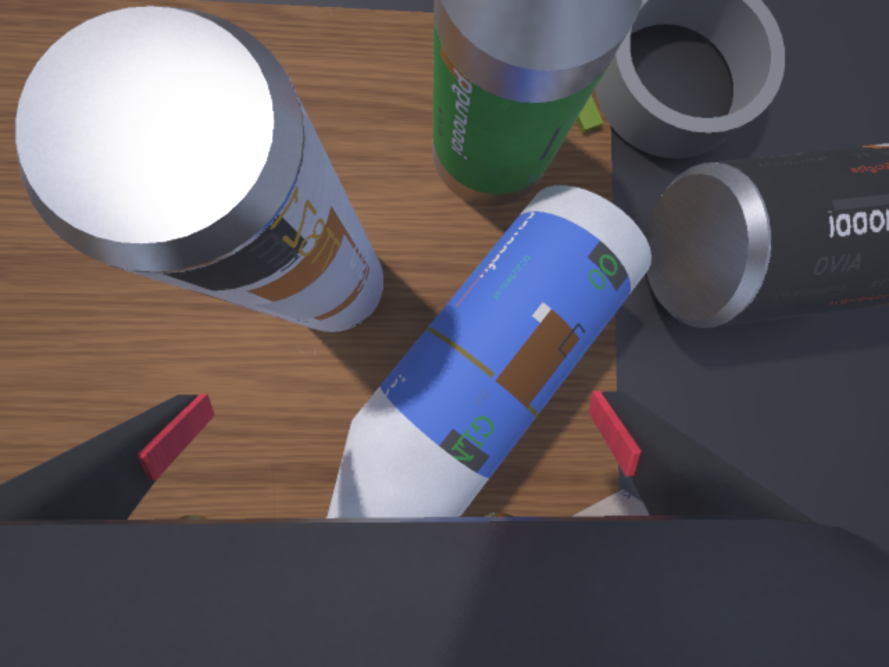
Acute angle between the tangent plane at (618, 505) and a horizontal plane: 90 degrees
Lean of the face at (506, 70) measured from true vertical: 1 degree
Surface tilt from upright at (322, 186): 0 degrees
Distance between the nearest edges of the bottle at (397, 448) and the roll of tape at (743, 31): 3.0 in
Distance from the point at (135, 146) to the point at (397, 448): 4.3 in
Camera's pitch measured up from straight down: 5 degrees
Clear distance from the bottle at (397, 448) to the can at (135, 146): 1.2 in
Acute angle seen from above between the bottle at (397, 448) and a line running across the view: 51 degrees
